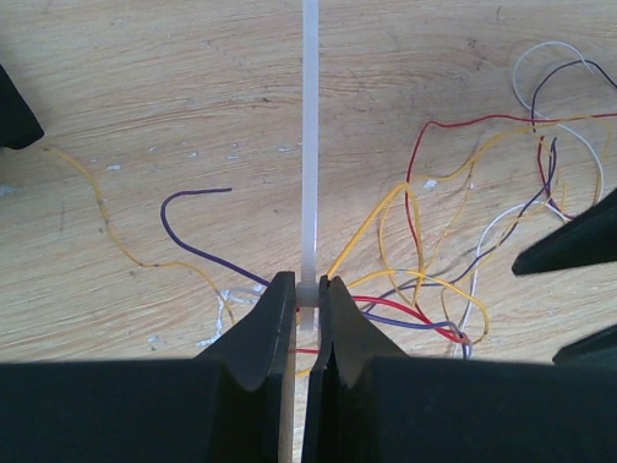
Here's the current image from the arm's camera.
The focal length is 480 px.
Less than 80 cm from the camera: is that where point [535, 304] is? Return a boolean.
True

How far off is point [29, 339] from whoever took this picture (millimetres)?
288 mm.

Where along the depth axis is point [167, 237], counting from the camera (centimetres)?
31.8 cm.

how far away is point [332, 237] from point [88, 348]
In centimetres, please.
17.6 cm.

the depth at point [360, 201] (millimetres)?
357 mm.

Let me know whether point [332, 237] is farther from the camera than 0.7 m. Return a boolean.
False

